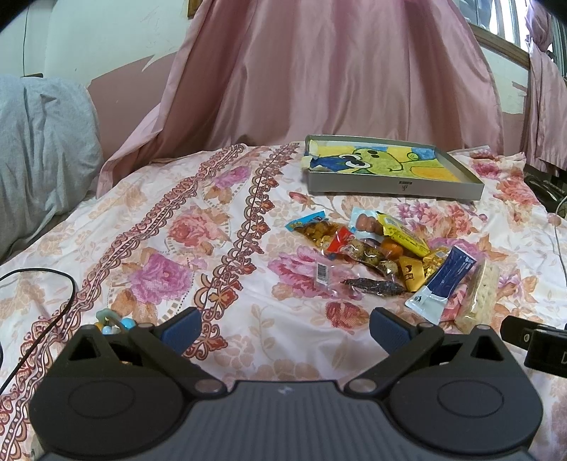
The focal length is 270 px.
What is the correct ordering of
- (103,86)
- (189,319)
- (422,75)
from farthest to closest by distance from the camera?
(103,86)
(422,75)
(189,319)

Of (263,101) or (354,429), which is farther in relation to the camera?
(263,101)

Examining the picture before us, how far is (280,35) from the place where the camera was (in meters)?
0.574

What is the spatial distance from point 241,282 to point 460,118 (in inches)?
28.20

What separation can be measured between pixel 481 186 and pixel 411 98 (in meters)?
0.440

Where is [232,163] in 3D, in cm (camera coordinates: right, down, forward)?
(-12.9, -19.7, 59.9)

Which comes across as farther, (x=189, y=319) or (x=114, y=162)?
(x=114, y=162)

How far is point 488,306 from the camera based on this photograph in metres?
0.238

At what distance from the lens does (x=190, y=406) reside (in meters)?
0.050

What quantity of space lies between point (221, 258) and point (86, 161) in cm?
45.5

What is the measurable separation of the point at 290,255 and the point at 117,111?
100.6 centimetres

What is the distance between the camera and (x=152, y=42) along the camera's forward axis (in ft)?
2.171

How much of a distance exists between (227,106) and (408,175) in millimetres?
540

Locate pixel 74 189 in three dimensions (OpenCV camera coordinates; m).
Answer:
(-0.473, -0.126, 0.436)

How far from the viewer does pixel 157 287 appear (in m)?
0.259

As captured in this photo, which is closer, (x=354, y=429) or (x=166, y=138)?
(x=354, y=429)

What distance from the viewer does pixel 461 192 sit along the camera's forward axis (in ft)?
1.342

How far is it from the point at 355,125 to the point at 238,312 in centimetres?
73.5

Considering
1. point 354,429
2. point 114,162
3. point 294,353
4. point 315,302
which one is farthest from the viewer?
point 114,162

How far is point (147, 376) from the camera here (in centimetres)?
5.7

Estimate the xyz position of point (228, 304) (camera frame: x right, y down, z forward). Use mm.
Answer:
(-56, 56, 243)

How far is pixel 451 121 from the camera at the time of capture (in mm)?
610

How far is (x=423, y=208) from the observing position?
425mm
